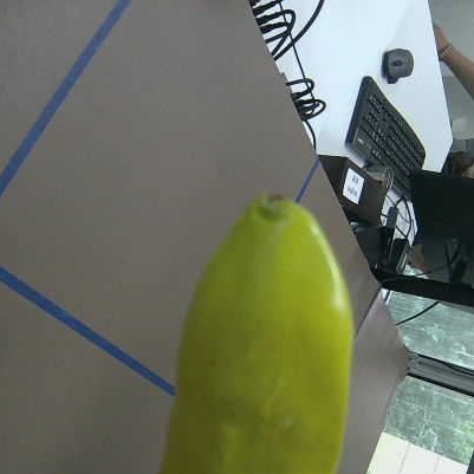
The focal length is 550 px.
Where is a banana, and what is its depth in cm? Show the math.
Position in the image: (259, 410)
Opposite edges: (180, 355), (347, 387)
Apparent span = sqrt((347 - 180)^2 + (387 - 355)^2) = 170 px
Actual span ≈ 4.0 cm
Distance = focal length * actual span / apparent span = 550 * 4.0 / 170 = 12.9 cm
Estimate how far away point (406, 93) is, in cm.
128.3
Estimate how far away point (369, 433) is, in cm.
123.5
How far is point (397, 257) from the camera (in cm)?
132.0
